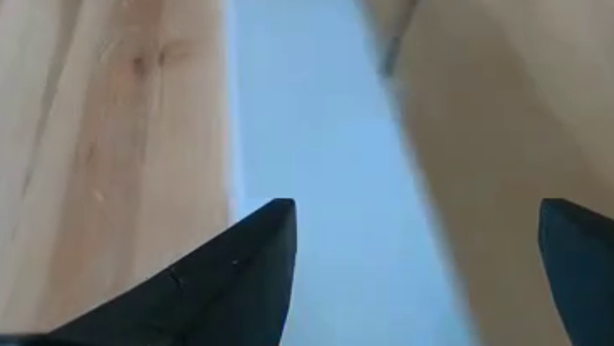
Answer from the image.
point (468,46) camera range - 10.6 inches
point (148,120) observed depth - 9.8 inches
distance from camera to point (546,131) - 9.0 inches
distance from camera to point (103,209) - 8.6 inches
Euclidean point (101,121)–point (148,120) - 0.8 inches
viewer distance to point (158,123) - 9.8 inches
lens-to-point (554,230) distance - 3.8 inches
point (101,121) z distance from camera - 9.9 inches
